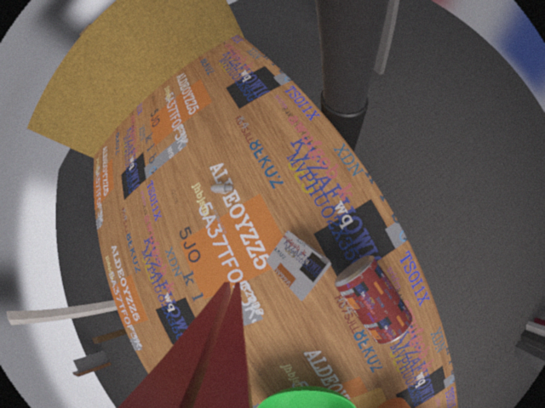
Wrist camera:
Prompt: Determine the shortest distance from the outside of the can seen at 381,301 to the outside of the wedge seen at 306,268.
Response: 2.2 centimeters.

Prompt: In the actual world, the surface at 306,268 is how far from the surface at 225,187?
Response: 18.8 centimeters.

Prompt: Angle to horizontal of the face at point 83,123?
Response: 90 degrees.

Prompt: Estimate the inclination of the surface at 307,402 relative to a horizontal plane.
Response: 0 degrees.

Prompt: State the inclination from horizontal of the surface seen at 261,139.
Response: 0 degrees.

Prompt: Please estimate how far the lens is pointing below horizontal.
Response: 73 degrees.

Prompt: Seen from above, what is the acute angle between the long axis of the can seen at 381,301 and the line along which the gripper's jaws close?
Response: 55 degrees.

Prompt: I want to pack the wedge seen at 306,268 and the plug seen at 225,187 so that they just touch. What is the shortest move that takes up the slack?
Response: 11.5 centimeters.

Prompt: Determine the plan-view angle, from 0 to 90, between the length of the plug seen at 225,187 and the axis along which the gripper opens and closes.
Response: 4 degrees.

